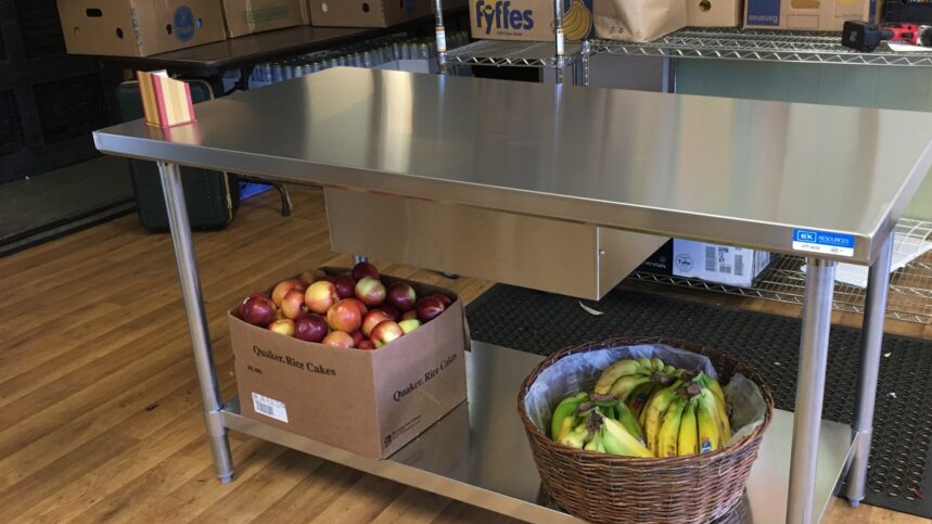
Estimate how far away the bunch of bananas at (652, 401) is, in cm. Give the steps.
Edges: (551, 415), (728, 415)
Real span ~ 30.3 cm
Span in the image = 728 - 551 = 177 px
Focal length ~ 970 px
Depth = focal length * real span / span in the image = 970 * 30.3 / 177 = 166.1 cm
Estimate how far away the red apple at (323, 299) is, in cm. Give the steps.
Edges: (321, 280), (321, 314)
Real span ~ 6.9 cm
Span in the image = 314 - 280 = 34 px
Depth = focal length * real span / span in the image = 970 * 6.9 / 34 = 196.9 cm
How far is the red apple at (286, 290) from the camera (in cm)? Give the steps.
Edges: (271, 299), (301, 281)
Real span ~ 7.3 cm
Span in the image = sqrt((301 - 271)**2 + (299 - 281)**2) = 35 px
Depth = focal length * real span / span in the image = 970 * 7.3 / 35 = 202.3 cm
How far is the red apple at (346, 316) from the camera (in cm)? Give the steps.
Edges: (326, 316), (363, 316)
Real span ~ 7.2 cm
Span in the image = 363 - 326 = 37 px
Depth = focal length * real span / span in the image = 970 * 7.2 / 37 = 188.8 cm
